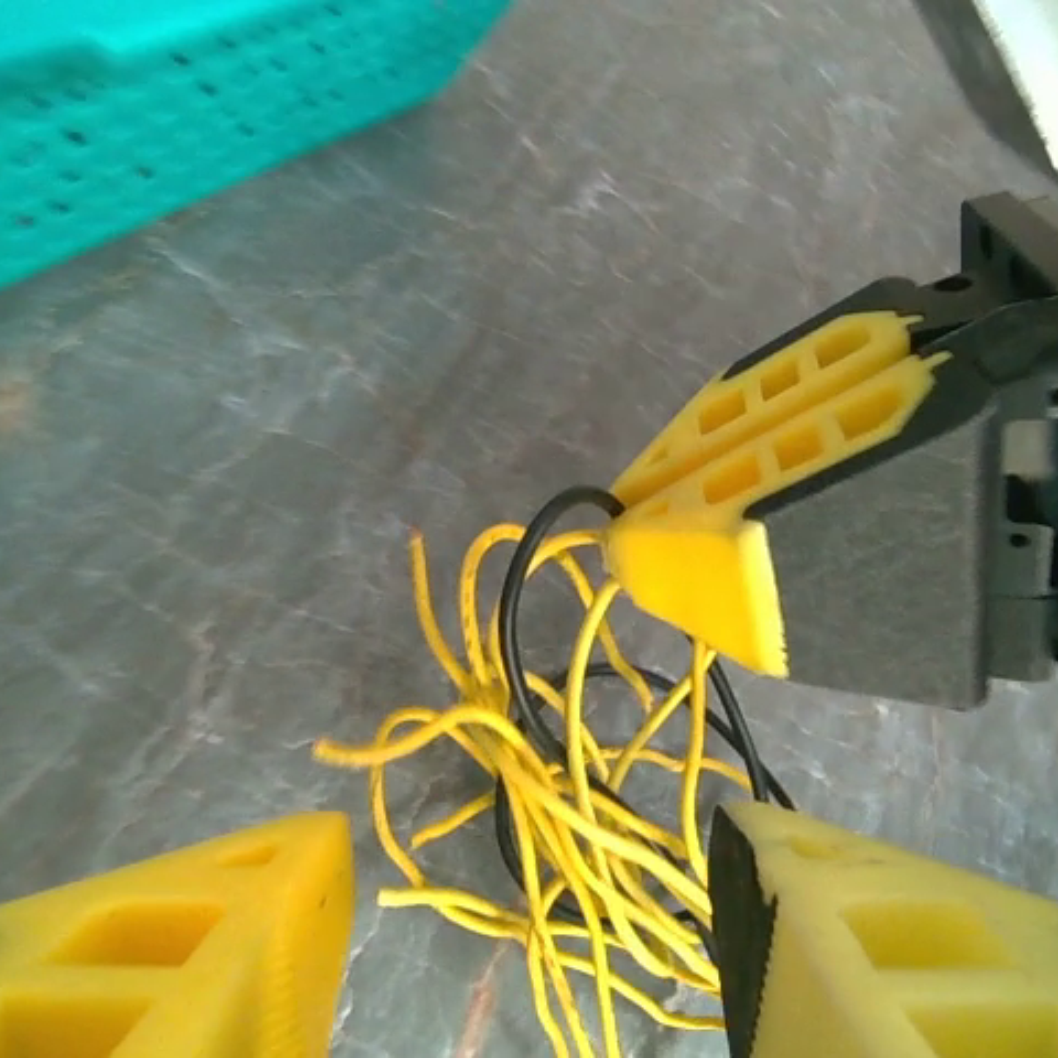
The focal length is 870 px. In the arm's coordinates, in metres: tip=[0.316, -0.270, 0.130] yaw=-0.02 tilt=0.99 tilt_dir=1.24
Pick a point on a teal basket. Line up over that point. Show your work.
Teal basket: pixel (5, 133)
Going straight down, the gripper lands at: (318, 910)
Error right in the picture ≈ -0.082 m
Error up in the picture ≈ 0.122 m
Picture right, in the arm's axes = (cos(yaw), sin(yaw)) = (cos(-0.02), sin(-0.02)) = (1.000, -0.020)
Picture up, in the arm's axes = (-sin(yaw), cos(yaw)) = (0.020, 1.000)
Move = error right × picture right + error up × picture up = -0.082 × (1.000, -0.020) + 0.122 × (0.020, 1.000) = (-0.080, 0.124) m
New position = tip + move = (0.316, -0.270) + (-0.080, 0.124) = (0.236, -0.146) m
Distance to move = √((-0.080)² + 0.124²) = 0.148 m
Lined up to begin with (within 0.02 m)? 0.148 ≥ 0.02, so no
